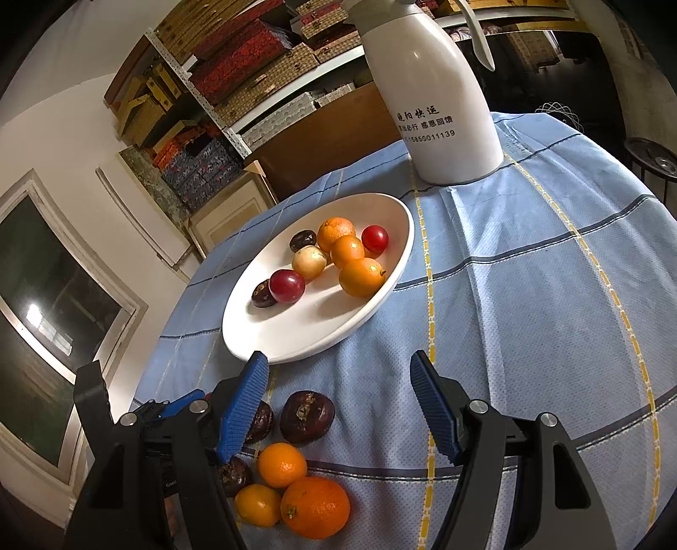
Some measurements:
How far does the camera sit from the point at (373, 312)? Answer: I'd say 21.2 centimeters.
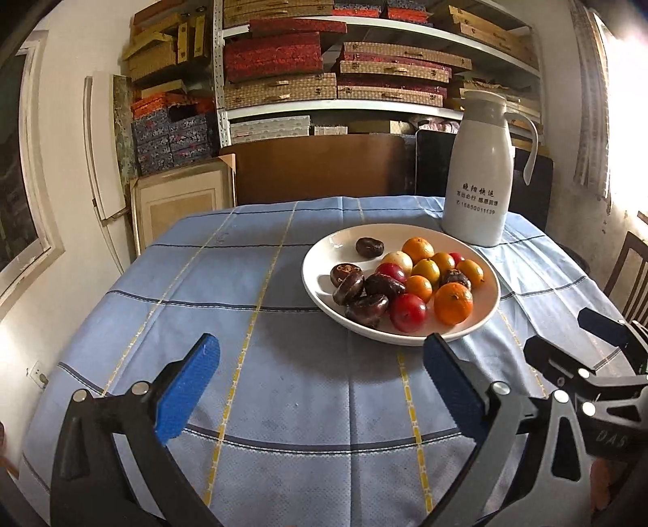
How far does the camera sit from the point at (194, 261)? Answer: I'd say 39.9 centimeters.
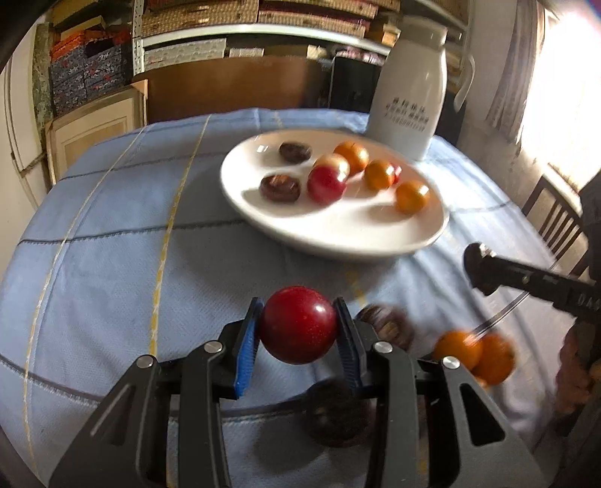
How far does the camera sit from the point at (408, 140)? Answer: I'd say 36.2 centimeters.
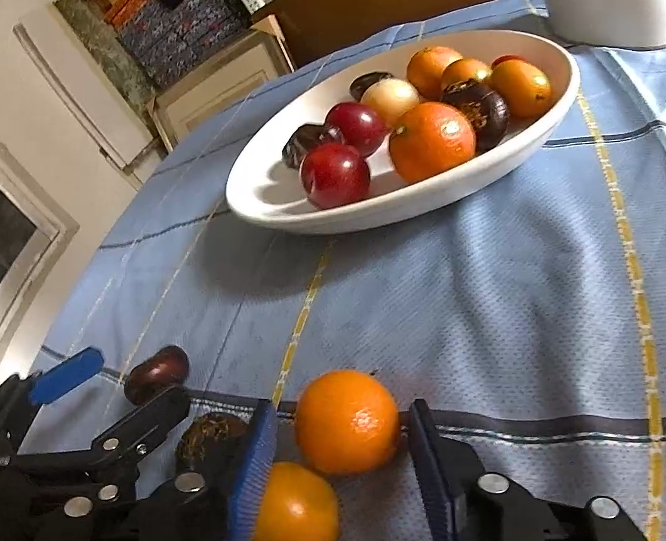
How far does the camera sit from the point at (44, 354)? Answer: I'd say 37.7 centimeters.
